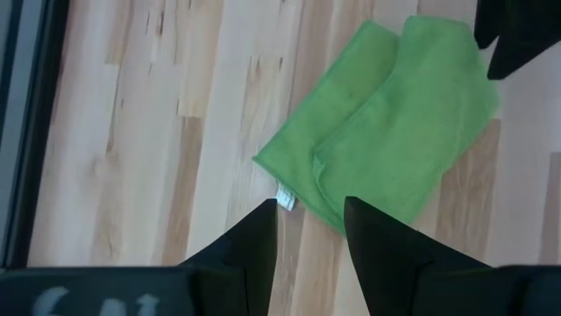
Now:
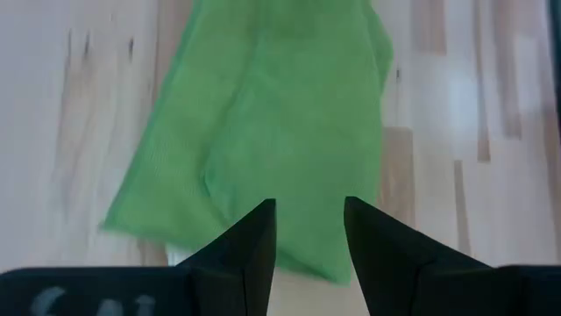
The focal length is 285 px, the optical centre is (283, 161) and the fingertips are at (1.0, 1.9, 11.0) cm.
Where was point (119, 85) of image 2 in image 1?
[272, 87]
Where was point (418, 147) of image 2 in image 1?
[505, 136]
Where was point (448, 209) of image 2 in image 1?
[536, 192]
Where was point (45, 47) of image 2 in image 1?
[238, 66]
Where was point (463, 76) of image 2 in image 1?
out of view
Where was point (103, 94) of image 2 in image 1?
[263, 92]
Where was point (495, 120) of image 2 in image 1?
out of view
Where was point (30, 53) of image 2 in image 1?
[231, 70]
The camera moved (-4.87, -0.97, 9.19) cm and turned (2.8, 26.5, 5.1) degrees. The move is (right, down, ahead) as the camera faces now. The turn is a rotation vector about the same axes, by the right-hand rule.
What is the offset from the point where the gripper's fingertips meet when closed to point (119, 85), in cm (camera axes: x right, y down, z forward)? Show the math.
Match in image 1: (272, 87)
Lens distortion: small, but the shift is too small to rely on once the turn is undone
Estimated depth ~ 19.1 cm
Right of the camera = (x - centre x) * depth / focal length = (119 - 283) * 19.1 / 285 = -11.0 cm
Down from the camera = (y - centre y) * depth / focal length = (85 - 161) * 19.1 / 285 = -5.1 cm
Offset = (right, down, depth) - fingertips = (-11.0, -5.1, 19.1) - (1.0, 1.9, 11.0) = (-12.0, -7.0, 8.1) cm
Would the fingertips close on that exact spot? no
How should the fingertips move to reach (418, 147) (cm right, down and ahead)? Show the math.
Match in image 1: (505, 136)
Lens distortion: small
With the camera's turn undone = (505, 136) rotated by (-2.8, -26.5, -5.1) degrees = (338, 143)
Shift in x = 338 - 418 = -80 px
Pixels from centre = 338 - 283 = 55 px
Depth = (focal length * move right - pixels from centre * move ahead) / shift = (285 * (-4.87) - 55 * 9.19) / (-80) = (-1387.95 - 505.45) / (-80) = -1893.4 / (-80) = 23.7 cm
Right of the camera = (x - centre x) * depth / focal length = (418 - 283) * 23.7 / 285 = 11.2 cm
Down from the camera = (y - centre y) * depth / focal length = (147 - 161) * 23.7 / 285 = -1.2 cm
Offset = (right, down, depth) - fingertips = (11.2, -1.2, 23.7) - (1.0, 1.9, 11.0) = (10.2, -3.1, 12.7) cm
Would the fingertips close on that exact spot? no
